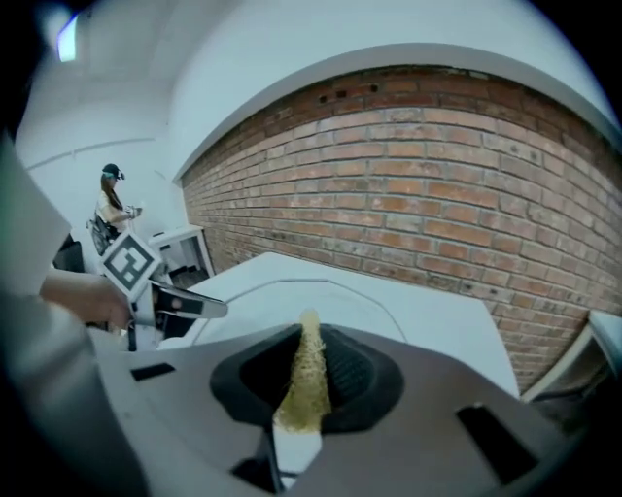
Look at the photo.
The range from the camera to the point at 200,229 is 137 cm.
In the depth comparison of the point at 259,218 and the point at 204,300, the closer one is the point at 204,300.
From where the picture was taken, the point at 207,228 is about 131 cm away.
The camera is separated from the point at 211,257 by 149 cm.
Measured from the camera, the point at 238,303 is 34 cm away.
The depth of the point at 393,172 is 39 cm.
